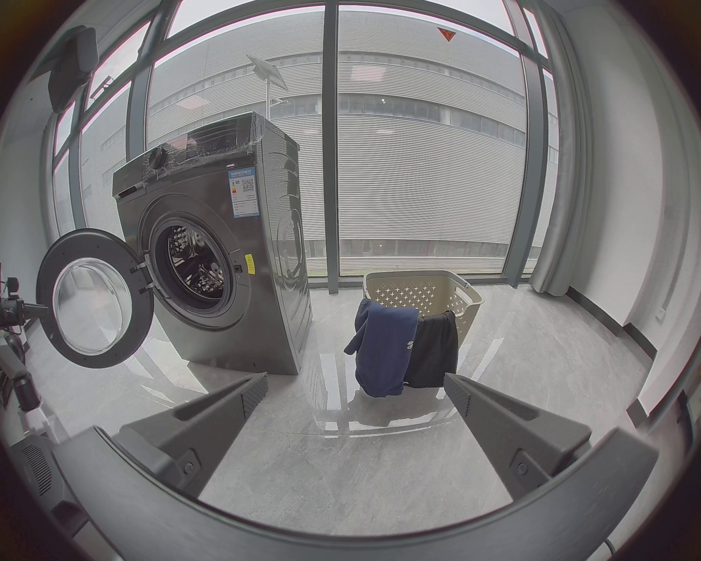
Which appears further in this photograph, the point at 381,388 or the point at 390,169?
the point at 390,169

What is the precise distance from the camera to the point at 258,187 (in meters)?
0.370

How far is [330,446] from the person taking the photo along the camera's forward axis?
0.457 m

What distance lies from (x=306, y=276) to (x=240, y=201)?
514 millimetres

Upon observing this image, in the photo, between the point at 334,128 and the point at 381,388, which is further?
the point at 334,128

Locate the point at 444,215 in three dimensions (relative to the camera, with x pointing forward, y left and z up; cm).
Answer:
(119.6, -65.4, 45.0)

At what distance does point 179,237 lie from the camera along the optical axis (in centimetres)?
65.4

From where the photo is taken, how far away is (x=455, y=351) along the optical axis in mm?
520

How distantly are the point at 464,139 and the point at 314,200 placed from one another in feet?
3.535

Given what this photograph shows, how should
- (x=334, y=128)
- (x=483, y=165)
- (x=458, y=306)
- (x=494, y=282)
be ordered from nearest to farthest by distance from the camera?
(x=458, y=306)
(x=334, y=128)
(x=483, y=165)
(x=494, y=282)

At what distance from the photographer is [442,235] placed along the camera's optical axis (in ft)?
4.145

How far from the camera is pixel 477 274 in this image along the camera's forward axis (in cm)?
141.6

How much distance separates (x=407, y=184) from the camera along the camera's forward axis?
1.098 metres

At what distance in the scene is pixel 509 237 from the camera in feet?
4.204

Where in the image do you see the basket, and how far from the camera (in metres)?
[428,292], 0.764 metres

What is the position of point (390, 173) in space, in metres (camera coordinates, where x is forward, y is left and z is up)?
(1.062, -0.246, 0.658)

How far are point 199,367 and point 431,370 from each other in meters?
0.954

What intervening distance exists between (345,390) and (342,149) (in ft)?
4.047
